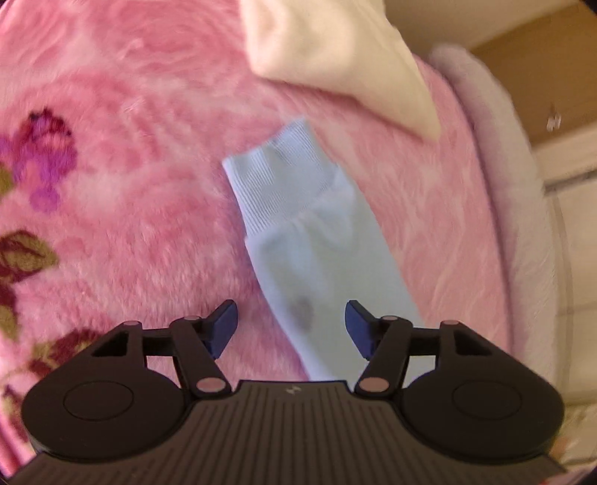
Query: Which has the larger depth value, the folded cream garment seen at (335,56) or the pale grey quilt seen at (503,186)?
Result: The pale grey quilt
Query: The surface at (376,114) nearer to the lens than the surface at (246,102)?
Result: Nope
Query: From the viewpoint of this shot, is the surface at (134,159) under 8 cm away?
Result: Nope
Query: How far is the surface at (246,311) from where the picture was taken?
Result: About 16.6 cm
